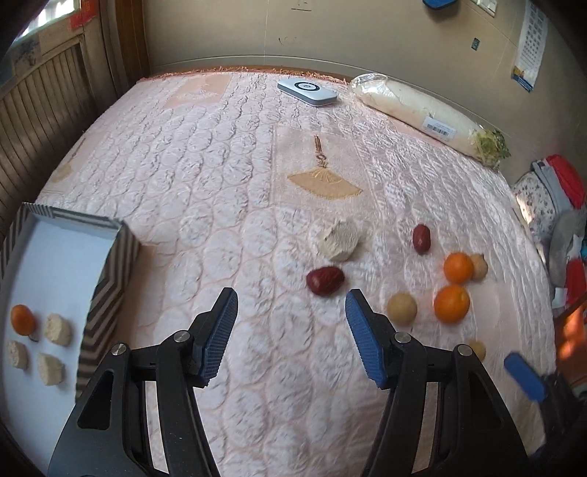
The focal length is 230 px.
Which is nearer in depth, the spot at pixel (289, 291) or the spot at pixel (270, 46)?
Checking the spot at pixel (289, 291) against the spot at pixel (270, 46), the one with less depth is the spot at pixel (289, 291).
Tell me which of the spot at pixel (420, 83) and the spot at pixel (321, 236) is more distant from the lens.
Checking the spot at pixel (420, 83) against the spot at pixel (321, 236), the farther from the camera turns out to be the spot at pixel (420, 83).
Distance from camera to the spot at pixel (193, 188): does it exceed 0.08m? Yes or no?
Yes
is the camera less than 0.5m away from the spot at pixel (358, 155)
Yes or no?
Yes
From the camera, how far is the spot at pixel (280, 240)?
Judging by eye, the spot at pixel (280, 240) is 0.182m from the camera.
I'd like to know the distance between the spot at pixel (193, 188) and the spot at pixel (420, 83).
The distance of the spot at pixel (193, 188) from the spot at pixel (420, 83) is about 0.763m.
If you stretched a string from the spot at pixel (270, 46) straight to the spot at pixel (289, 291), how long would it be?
Measured in 3D, the distance from the spot at pixel (270, 46) to the spot at pixel (289, 291) is 0.662m.
